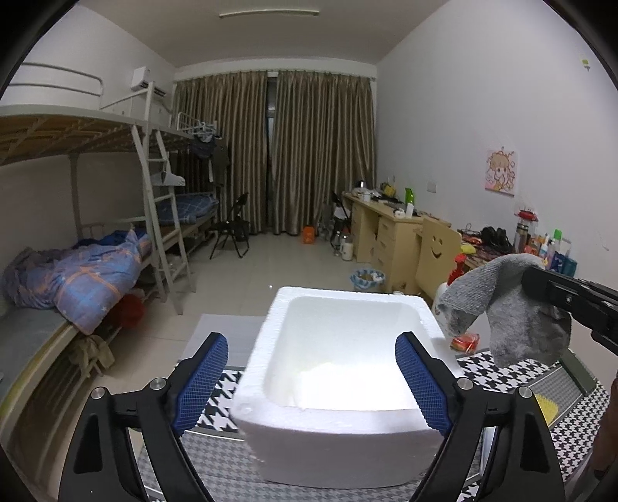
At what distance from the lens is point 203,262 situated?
8.551 feet

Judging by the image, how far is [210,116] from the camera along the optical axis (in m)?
2.93

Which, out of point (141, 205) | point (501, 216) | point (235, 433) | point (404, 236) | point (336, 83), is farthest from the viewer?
point (336, 83)

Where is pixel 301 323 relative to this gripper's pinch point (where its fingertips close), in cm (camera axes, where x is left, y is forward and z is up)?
(1.1, 13.5, -2.7)

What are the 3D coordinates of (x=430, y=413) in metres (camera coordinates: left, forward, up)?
(-0.045, 0.070, -0.055)

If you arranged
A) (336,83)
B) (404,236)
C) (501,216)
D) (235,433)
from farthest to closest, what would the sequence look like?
(336,83), (404,236), (501,216), (235,433)

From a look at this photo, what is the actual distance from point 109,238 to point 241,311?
124.1 cm

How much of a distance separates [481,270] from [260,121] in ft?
12.54

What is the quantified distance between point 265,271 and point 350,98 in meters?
3.00

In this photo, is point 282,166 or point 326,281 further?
point 282,166

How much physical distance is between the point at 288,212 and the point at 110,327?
300.9 cm

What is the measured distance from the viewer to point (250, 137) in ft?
10.38

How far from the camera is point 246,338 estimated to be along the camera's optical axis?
42.4 centimetres

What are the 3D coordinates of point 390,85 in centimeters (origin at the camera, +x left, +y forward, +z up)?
(-114.5, 254.4, 264.6)

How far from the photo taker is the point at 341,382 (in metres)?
0.27

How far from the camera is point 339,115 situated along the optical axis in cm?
314.5

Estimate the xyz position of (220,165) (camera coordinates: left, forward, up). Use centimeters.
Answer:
(131.0, 304.7, 149.5)

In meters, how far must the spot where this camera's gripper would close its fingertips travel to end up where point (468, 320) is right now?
0.12

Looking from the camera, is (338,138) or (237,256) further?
(338,138)

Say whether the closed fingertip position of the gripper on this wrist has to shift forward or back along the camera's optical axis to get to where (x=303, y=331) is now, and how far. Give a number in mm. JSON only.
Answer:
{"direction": "forward", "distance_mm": 140}

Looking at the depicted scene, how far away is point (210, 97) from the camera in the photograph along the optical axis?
279.5 centimetres

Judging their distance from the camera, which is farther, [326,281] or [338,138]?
[338,138]

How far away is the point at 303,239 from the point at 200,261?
1490 millimetres

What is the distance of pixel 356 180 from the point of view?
3587mm

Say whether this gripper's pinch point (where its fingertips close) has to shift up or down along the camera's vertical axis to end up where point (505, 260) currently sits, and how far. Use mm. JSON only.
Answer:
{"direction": "up", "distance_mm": 40}

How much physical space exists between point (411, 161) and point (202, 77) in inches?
137.38

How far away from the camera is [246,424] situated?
121 millimetres
